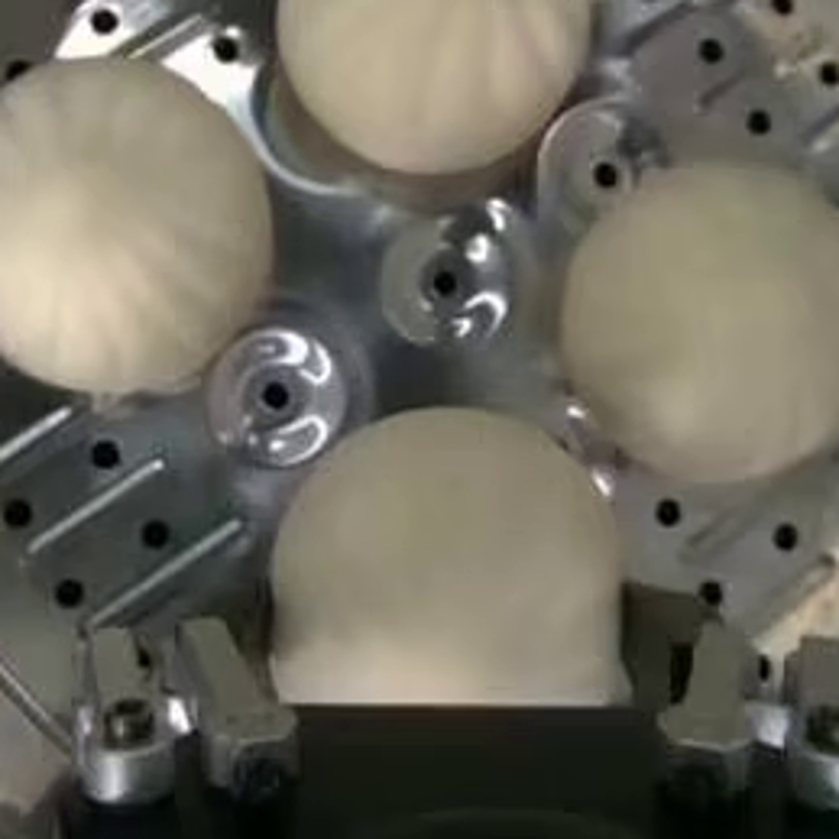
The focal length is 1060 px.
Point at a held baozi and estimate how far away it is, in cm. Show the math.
Position in the image: (448, 562)
Endpoints: (273, 557), (620, 557)
Size in pixels = 620 - 273 = 347 px
Real size ≈ 7.5 cm
Depth = focal length × real size / size in pixels = 1060 × 7.5 / 347 = 22.9 cm
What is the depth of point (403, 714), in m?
0.162
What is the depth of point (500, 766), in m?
0.152
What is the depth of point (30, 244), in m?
0.214
